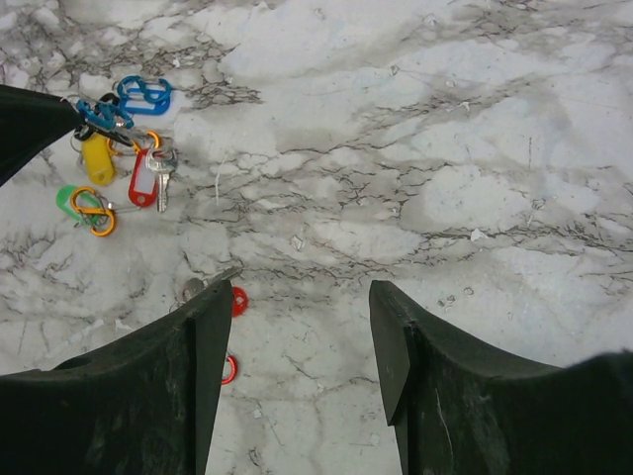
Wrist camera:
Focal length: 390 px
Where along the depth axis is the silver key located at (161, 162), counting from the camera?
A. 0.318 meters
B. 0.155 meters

A.

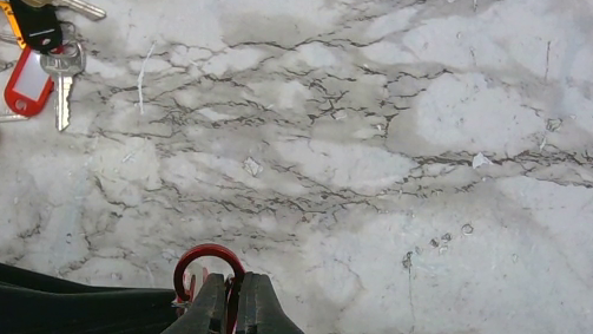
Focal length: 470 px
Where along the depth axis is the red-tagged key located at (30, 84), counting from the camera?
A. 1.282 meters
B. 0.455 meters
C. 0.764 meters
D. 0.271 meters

D.

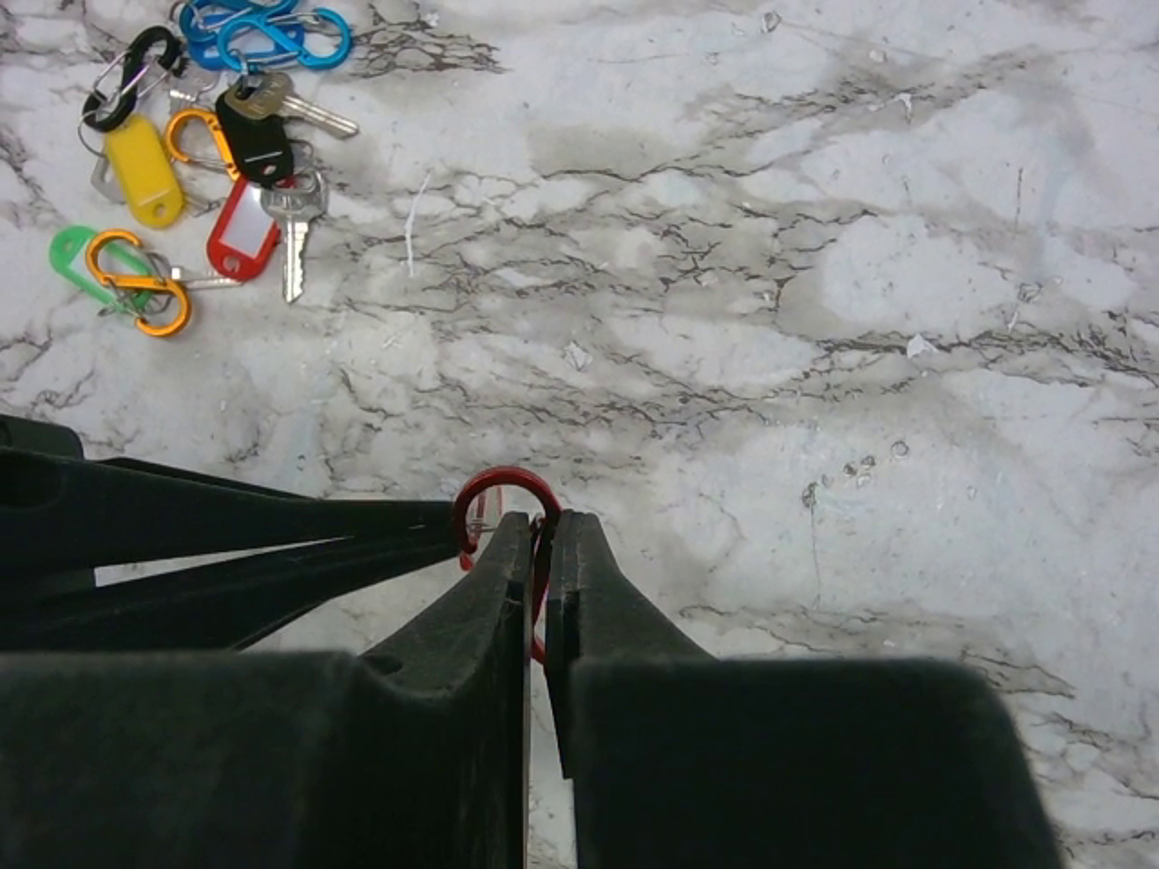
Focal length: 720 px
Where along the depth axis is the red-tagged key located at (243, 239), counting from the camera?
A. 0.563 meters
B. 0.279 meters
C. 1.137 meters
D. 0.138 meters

B.

